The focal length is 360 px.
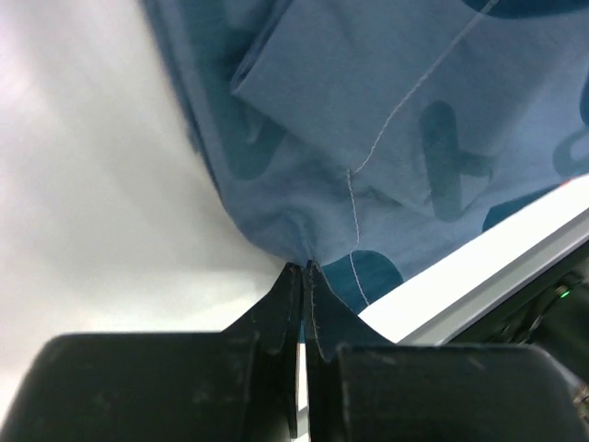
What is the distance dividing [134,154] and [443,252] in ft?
0.515

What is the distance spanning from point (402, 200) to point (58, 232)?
0.121 m

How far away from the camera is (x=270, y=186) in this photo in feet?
0.396

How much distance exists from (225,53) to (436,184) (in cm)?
10.3

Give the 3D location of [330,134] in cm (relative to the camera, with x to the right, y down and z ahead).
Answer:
(1.0, -2.9, 11.8)

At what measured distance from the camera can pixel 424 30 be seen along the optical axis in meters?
0.115

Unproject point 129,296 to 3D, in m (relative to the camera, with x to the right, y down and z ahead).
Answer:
(-0.055, 0.024, 0.116)

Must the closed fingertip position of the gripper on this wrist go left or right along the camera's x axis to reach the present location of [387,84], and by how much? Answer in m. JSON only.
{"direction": "right", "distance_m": 0.029}

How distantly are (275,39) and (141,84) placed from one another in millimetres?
36

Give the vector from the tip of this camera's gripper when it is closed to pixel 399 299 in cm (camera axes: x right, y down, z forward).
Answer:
(5.4, 2.3, 4.7)

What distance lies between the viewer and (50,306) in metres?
0.105

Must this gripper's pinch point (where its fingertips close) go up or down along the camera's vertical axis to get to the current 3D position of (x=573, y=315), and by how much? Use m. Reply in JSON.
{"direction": "down", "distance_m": 0.047}

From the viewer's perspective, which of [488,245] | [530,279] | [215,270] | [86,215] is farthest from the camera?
[530,279]

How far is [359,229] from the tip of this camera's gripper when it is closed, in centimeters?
2.9

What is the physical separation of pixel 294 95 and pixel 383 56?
0.107 feet

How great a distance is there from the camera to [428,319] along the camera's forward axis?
225 mm

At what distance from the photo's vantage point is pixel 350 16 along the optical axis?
9.9 centimetres

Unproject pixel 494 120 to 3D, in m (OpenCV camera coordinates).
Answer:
(0.080, -0.041, 0.145)

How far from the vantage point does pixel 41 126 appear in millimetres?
82

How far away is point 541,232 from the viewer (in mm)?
236

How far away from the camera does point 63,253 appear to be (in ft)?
0.323

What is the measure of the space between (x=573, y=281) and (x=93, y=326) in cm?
31.2

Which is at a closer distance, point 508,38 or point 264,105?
point 264,105

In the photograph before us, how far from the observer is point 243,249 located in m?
0.128

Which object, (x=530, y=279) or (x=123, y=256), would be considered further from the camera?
(x=530, y=279)

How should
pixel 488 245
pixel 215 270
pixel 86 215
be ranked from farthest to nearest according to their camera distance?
pixel 488 245
pixel 215 270
pixel 86 215

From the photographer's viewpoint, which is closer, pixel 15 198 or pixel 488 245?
pixel 15 198
